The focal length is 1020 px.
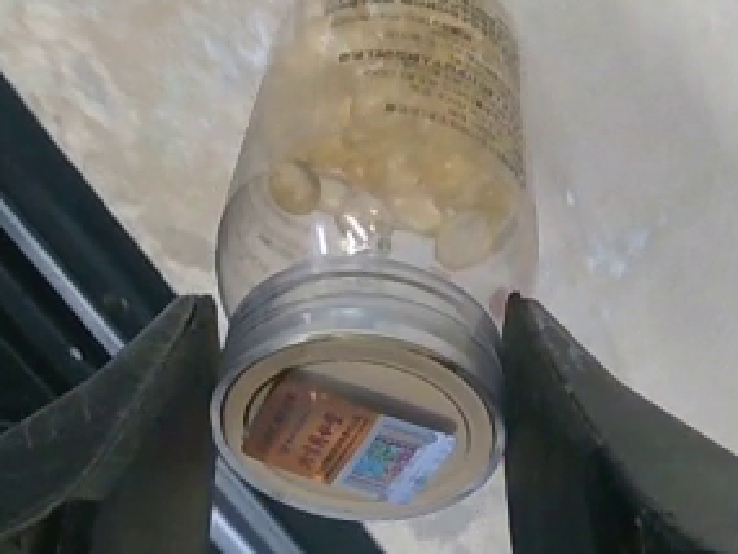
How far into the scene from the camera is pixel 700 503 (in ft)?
0.24

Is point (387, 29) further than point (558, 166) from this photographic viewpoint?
No

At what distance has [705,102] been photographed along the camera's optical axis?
0.846 feet

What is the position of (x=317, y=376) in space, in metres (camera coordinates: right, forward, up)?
(-0.007, 0.131, -0.012)

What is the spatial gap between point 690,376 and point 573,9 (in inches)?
4.70

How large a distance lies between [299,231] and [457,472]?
3.9cm

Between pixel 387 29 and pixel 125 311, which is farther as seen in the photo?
pixel 125 311

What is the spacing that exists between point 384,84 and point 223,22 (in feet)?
0.39

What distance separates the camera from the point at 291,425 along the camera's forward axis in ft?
0.45

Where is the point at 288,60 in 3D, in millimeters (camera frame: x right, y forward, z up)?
(-14, 173, 37)

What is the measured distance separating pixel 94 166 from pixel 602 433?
228 mm

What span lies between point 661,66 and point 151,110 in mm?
137

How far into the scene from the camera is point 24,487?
7.9 centimetres

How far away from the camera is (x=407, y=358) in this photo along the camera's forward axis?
12.9cm

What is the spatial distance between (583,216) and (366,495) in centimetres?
15.6

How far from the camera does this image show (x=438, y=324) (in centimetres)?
13.1

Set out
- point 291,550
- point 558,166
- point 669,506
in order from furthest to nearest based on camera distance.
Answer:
point 291,550 > point 558,166 > point 669,506

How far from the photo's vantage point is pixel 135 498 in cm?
8.9

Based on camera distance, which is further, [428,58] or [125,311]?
[125,311]

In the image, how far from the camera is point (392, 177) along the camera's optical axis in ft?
0.48

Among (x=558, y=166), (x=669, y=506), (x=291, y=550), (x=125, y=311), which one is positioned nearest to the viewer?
(x=669, y=506)

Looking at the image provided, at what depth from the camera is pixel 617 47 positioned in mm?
253

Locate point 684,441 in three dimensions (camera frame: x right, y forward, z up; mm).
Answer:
(28, 92, -15)
